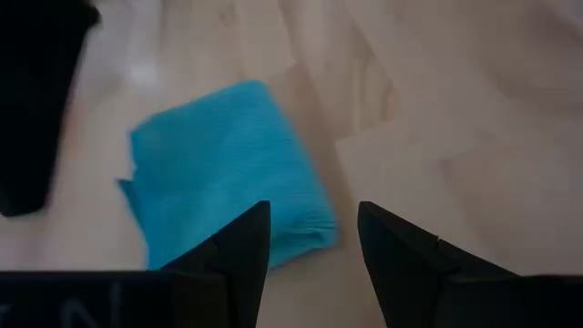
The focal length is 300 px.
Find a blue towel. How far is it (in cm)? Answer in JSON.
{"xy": [223, 173], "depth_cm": 17.0}
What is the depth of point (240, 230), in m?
0.079
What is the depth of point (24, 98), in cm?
9.6
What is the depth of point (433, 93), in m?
0.178
